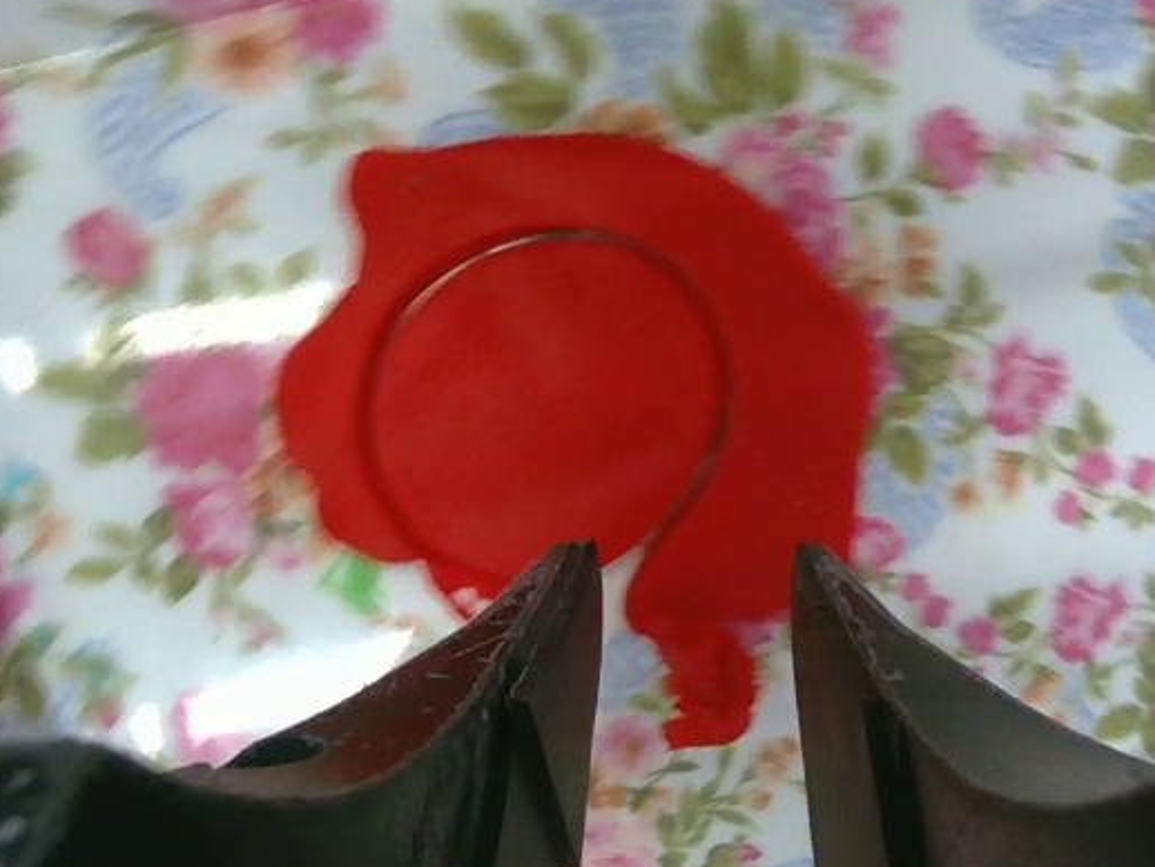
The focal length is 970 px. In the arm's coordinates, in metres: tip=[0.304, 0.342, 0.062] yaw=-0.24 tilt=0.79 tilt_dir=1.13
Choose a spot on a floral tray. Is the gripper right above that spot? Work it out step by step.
Floral tray: pixel (1066, 105)
Going straight down, the gripper lands at: (655, 525)
Offset right in the picture: about 0.082 m
Offset up in the picture: about 0.082 m
Picture right, in the arm's axes = (cos(yaw), sin(yaw)) = (cos(-0.24), sin(-0.24)) = (0.971, -0.238)
Picture up, in the arm's axes = (-sin(yaw), cos(yaw)) = (0.238, 0.971)
Move = offset right * picture right + offset up * picture up = 0.082 * (0.971, -0.238) + 0.082 * (0.238, 0.971) = (0.099, 0.060) m
Goal = tip + move = (0.304, 0.342) + (0.099, 0.060) = (0.403, 0.402) m
Distance to move = sqrt(0.099^2 + 0.060^2) = 0.116 m
Lined up (within 0.02 m)? 0.116 >= 0.02, so no
